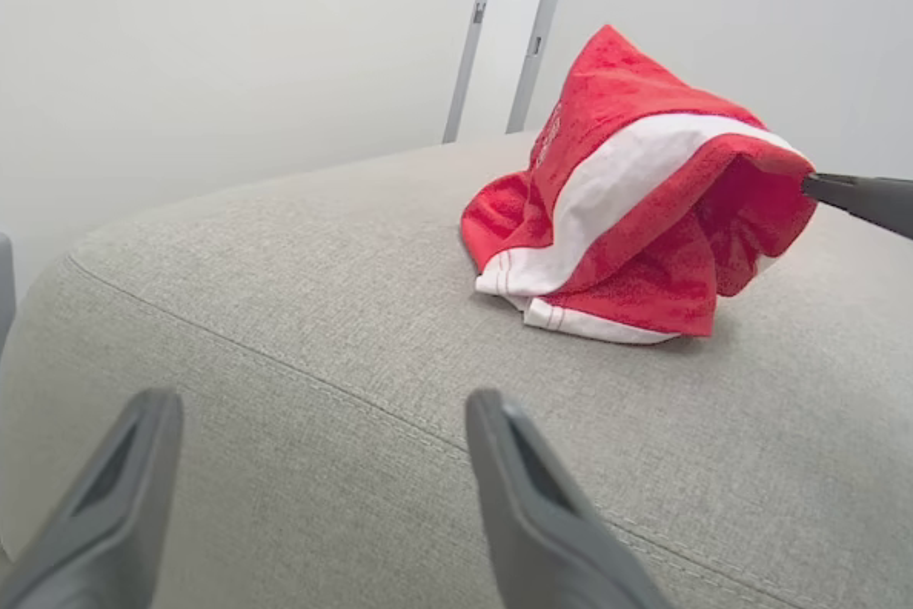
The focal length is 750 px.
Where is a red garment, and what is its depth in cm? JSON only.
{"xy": [652, 206], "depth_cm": 34.0}
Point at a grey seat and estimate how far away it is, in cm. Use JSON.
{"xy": [769, 445], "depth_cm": 32.0}
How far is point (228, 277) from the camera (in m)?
0.407
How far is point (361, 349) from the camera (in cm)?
36.0
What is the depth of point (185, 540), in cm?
38.9
